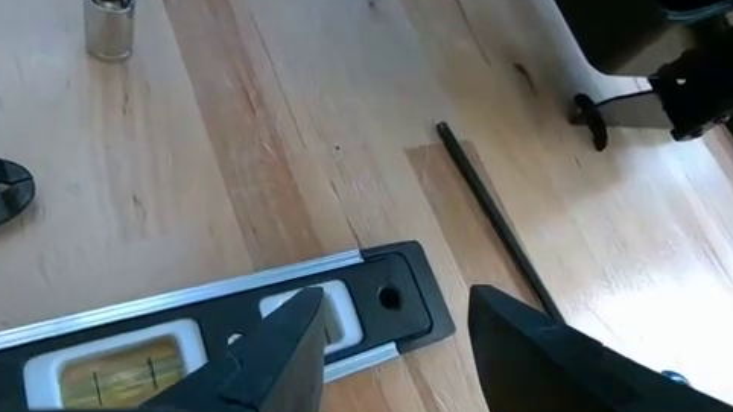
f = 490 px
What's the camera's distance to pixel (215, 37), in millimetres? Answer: 215 millimetres
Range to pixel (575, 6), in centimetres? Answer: 24.3 centimetres
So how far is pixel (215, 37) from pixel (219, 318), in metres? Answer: 0.129 metres
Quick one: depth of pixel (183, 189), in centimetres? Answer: 17.7 centimetres
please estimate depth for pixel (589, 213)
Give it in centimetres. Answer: 27.4 centimetres
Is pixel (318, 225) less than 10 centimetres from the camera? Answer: no
